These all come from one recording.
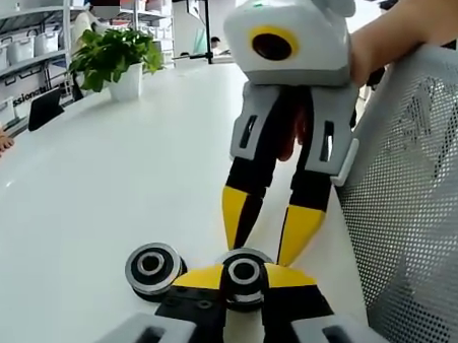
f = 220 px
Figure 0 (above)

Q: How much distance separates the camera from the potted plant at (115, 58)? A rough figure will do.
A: 582 millimeters from the camera.
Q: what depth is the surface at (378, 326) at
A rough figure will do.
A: Its depth is about 92 millimeters.
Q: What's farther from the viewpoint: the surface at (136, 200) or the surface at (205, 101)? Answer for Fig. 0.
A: The surface at (205, 101) sits farther back.
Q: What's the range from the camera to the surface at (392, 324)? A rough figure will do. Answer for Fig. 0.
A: 85 millimeters, roughly.
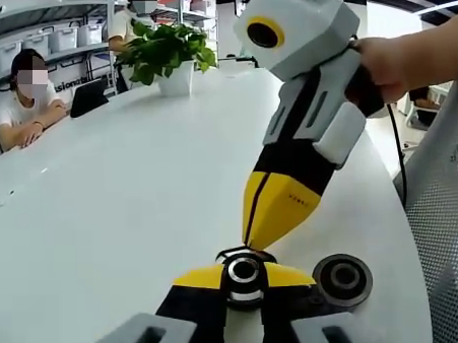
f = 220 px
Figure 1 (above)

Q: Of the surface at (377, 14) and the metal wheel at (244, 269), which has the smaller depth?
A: The metal wheel at (244, 269), by the look of it.
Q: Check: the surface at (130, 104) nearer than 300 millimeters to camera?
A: No.
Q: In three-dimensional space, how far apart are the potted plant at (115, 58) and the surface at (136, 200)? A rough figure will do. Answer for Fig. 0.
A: The distance is about 623 millimeters.
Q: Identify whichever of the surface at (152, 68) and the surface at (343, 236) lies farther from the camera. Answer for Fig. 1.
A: Looks like the surface at (152, 68).
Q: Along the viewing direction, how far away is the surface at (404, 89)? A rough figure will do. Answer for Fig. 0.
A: Looks like 150 millimeters.
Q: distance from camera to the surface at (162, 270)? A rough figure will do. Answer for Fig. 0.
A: It's roughly 124 millimeters from the lens.
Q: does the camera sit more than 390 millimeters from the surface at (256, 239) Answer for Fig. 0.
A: No.
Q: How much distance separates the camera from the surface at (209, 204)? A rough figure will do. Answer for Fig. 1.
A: About 210 millimeters.
